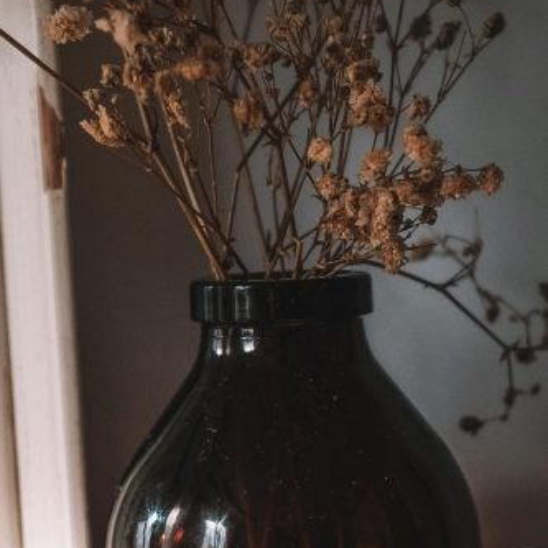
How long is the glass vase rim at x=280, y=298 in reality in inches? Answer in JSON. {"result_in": 2.9}
